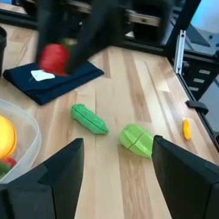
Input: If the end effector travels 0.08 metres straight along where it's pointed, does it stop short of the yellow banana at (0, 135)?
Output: yes
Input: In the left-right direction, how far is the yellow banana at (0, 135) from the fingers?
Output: left by 159 millimetres
